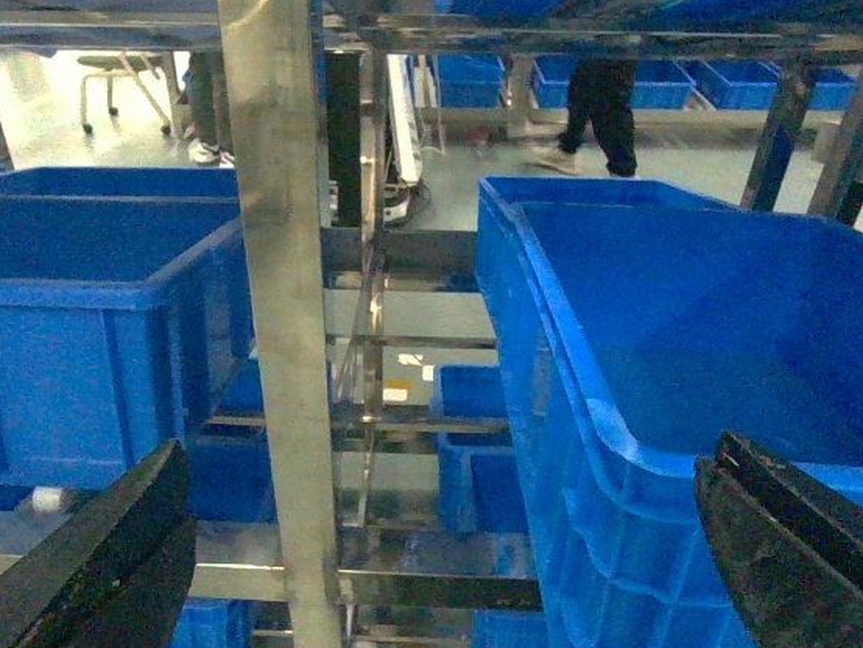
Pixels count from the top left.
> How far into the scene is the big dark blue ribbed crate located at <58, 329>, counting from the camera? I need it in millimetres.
Approximately 442 mm.
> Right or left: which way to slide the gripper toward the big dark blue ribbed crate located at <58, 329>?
Left.
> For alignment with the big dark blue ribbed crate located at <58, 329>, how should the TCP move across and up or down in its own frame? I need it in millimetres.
246 mm to the left, 172 mm down.
